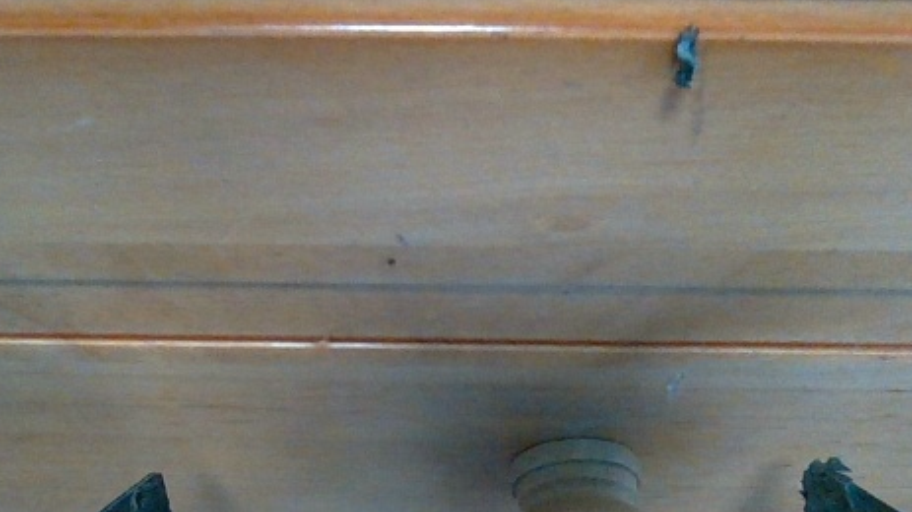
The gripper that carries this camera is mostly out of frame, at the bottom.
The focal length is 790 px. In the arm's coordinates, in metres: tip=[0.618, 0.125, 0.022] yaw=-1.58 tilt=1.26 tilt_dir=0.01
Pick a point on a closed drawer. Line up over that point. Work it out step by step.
Closed drawer: pixel (373, 192)
Where the gripper would land: (473, 493)
Offset right in the image ≈ -0.009 m
Offset up in the image ≈ 0.004 m
Image right, in the arm's axes = (cos(yaw), sin(yaw)) = (cos(-1.58), sin(-1.58)) = (-0.009, -1.000)
Image up, in the arm's axes = (-sin(yaw), cos(yaw)) = (1.000, -0.009)
Move = offset right × image right + offset up × image up = -0.009 × (-0.009, -1.000) + 0.004 × (1.000, -0.009) = (0.004, 0.009) m
Target = tip + move = (0.618, 0.125) + (0.004, 0.009) = (0.622, 0.134) m
Distance to move = √(0.004² + 0.009²) = 0.010 m
Already lined up (within 0.02 m)? 0.010 < 0.02, so yes
